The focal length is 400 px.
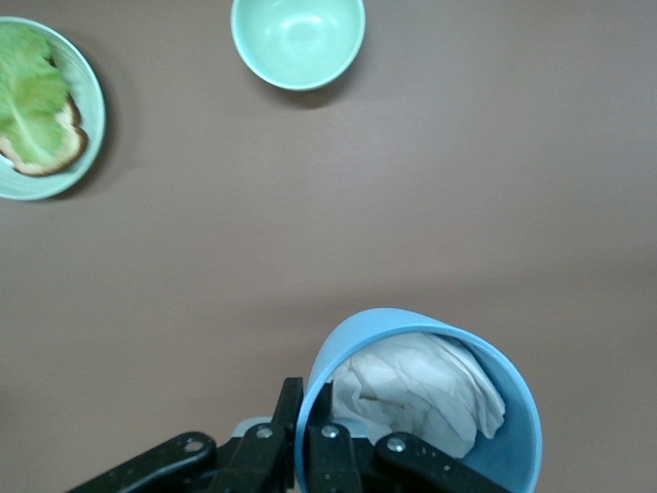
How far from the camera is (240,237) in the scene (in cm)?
48.0

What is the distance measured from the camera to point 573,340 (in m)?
0.480

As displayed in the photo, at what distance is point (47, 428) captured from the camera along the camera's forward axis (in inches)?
20.28

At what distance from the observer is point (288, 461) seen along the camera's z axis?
12.6 centimetres

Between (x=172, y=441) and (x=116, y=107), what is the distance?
0.469m

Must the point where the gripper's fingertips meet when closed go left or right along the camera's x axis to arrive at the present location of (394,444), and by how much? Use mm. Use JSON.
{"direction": "right", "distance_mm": 28}

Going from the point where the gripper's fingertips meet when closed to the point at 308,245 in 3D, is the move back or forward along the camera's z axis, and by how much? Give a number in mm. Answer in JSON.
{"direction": "forward", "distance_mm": 314}

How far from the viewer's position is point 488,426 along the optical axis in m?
0.146

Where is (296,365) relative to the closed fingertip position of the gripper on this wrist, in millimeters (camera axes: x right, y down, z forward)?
(-34, 79, 330)

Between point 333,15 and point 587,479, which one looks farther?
point 587,479

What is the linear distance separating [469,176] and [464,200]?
0.095 feet

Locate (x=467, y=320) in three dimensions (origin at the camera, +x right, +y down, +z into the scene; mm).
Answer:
(165, 85, 482)

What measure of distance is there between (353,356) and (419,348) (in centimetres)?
2.6

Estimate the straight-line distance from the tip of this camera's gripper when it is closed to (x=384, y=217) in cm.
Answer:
33.2

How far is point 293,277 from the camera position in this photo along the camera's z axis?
48.3 cm

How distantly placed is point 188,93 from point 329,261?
0.842 ft

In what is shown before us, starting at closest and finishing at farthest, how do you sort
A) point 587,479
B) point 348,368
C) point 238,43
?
point 348,368 → point 238,43 → point 587,479

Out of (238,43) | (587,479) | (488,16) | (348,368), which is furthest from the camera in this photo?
(587,479)

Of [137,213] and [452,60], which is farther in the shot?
[137,213]

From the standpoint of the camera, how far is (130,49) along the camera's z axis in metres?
0.460

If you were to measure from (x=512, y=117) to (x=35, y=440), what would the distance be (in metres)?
0.721

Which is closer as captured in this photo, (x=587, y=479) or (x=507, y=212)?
(x=507, y=212)

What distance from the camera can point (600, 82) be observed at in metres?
0.447

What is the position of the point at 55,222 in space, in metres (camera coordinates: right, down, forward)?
(-0.339, -0.035, 0.485)

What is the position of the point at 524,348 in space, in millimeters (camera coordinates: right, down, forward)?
(235, 119, 483)

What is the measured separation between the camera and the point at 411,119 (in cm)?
45.8

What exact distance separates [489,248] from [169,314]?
0.397 metres
